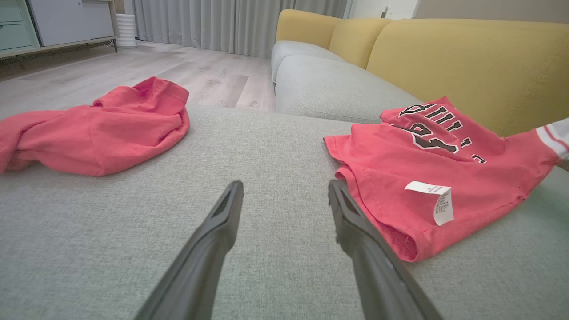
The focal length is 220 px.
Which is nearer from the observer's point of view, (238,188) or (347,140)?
(238,188)

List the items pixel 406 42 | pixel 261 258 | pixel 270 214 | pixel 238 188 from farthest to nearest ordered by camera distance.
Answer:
pixel 406 42 > pixel 270 214 > pixel 261 258 > pixel 238 188

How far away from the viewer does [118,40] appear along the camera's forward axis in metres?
2.446

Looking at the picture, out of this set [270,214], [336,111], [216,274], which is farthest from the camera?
[336,111]

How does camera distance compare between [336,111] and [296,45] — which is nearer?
[336,111]

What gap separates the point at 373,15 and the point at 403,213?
8.629 feet

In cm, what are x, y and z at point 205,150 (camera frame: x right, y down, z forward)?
(-9.4, -2.2, 25.6)

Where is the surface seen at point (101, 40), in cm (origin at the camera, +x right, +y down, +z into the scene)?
(-177.9, -125.9, 200.6)

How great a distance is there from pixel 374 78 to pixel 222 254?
118.8 cm

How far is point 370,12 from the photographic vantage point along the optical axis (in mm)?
2206

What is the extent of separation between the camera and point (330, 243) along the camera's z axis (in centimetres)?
17.7

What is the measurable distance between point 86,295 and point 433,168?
33.7 centimetres

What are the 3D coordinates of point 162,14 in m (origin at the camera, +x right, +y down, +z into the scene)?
(-1.746, -2.222, 2.989)

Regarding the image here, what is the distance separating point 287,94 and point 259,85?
125.9 centimetres

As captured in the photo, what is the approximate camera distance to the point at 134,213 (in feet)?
0.571

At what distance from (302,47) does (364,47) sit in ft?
1.842

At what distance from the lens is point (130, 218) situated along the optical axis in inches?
6.65

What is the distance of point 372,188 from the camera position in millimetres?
220

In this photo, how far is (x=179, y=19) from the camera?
9.971ft

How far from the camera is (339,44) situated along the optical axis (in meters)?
2.126

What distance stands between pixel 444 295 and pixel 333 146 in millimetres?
189

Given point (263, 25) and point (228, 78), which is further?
point (263, 25)

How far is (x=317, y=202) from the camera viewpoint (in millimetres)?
211
